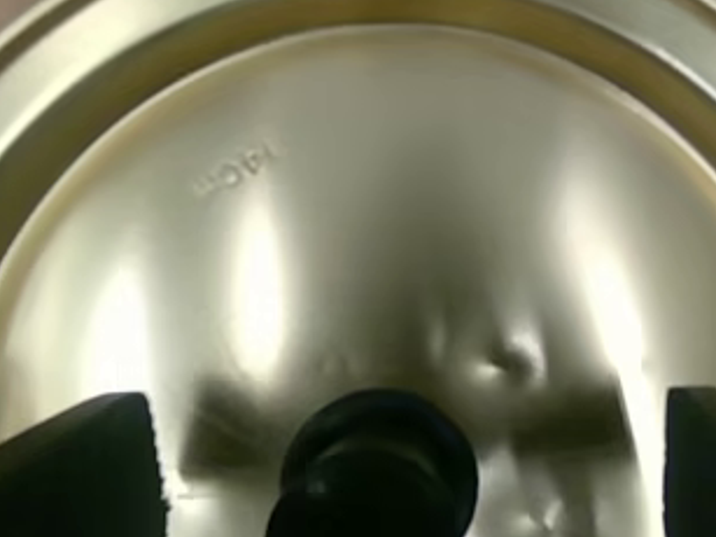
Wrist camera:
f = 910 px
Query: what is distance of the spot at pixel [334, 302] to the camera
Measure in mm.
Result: 150 mm
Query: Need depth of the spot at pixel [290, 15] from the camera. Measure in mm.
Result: 144 mm
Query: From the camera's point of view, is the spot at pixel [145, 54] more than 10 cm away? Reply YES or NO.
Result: YES
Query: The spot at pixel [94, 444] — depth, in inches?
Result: 4.5 in
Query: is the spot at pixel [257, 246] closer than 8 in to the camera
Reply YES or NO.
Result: YES
